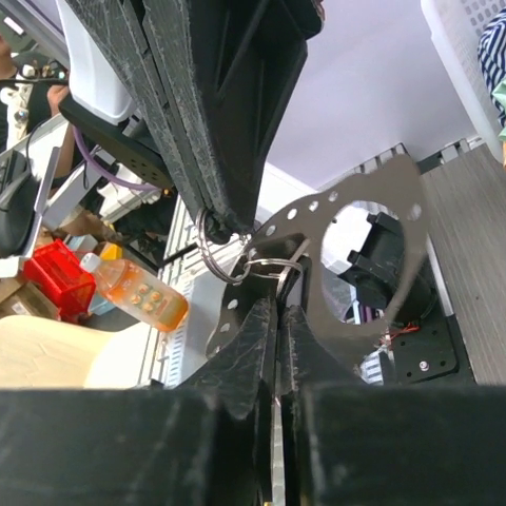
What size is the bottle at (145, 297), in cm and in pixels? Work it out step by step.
Real span ≈ 19.9 cm
Edges: (84, 257), (180, 321)
Apparent span = √((180 - 84)² + (321 - 257)²) = 115 px
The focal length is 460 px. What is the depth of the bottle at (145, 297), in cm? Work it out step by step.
Depth = focal length · real span / apparent span = 460 · 19.9 / 115 = 79.6 cm
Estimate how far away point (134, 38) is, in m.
0.120
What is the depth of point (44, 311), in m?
2.823
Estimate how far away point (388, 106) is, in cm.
71.3
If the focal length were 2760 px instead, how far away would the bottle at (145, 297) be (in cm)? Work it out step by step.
Depth = focal length · real span / apparent span = 2760 · 19.9 / 115 = 477.6 cm
